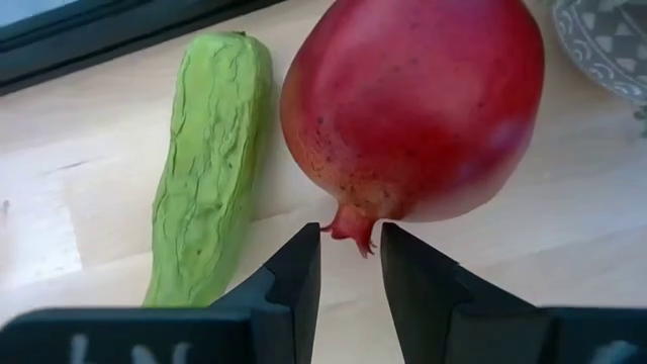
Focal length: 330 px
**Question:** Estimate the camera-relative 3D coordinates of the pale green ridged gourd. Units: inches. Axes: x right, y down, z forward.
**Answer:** [-1.8, -0.3, 5.0]

